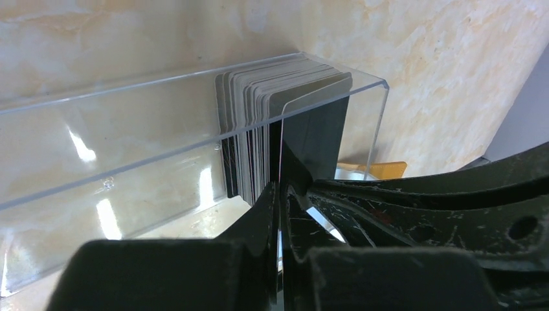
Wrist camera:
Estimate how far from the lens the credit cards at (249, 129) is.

0.142 metres

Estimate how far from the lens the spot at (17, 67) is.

0.101 metres

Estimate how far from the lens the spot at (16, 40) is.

0.098 metres

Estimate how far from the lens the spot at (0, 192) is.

0.117 metres

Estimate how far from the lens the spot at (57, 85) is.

0.110 metres

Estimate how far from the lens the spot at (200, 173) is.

0.174 metres

